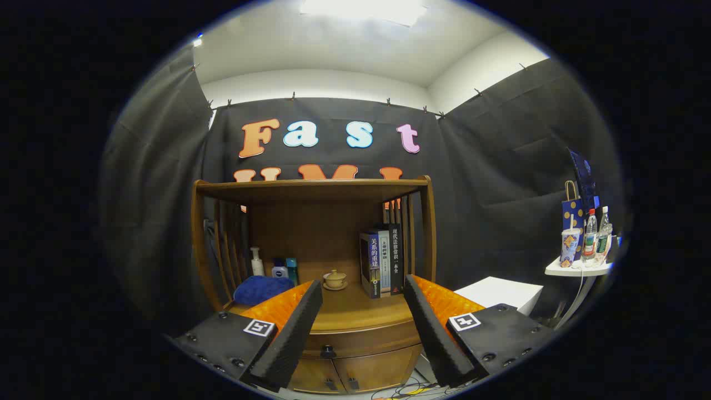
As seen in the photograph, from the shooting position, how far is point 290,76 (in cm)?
179.2

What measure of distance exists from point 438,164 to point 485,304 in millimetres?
1503

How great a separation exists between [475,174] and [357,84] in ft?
6.754

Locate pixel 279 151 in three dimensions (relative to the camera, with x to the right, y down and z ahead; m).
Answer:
(-0.678, -0.536, 1.353)

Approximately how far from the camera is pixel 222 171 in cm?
121.0

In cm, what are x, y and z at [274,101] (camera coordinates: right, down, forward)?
(-88.9, -125.5, 142.1)

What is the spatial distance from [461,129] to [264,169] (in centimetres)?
194.5

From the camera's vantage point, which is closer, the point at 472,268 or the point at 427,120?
the point at 472,268

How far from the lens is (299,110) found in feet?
4.811

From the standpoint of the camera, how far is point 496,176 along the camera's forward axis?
44.70 inches

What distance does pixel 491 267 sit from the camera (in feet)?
3.419

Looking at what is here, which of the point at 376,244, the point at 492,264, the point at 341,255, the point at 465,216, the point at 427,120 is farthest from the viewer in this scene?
the point at 427,120

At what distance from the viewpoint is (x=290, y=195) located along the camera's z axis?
19.86 inches

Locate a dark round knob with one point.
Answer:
(328, 351)

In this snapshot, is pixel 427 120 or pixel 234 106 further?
pixel 427 120

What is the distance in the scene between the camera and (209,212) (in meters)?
0.993

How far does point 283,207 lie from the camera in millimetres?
726

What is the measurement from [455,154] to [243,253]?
75.66 inches
